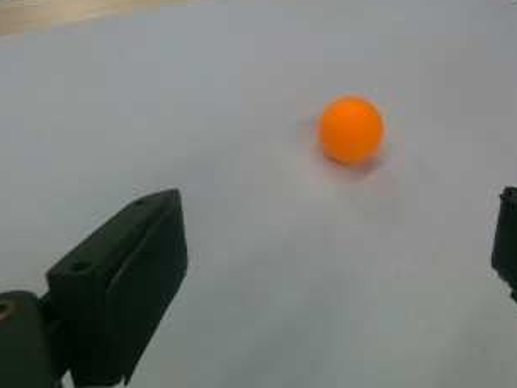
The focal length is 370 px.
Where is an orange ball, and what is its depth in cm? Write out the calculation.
Location: (351, 121)
Edge pixels: (327, 152), (373, 107)
Apparent size = sqrt((373 - 327)**2 + (152 - 107)**2) = 64 px
Physical size ~ 3.8 cm
Depth = focal length * physical size / apparent size = 370 * 3.8 / 64 = 22.0 cm
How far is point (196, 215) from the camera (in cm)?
19.8
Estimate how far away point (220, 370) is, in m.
0.154
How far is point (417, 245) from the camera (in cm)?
20.6
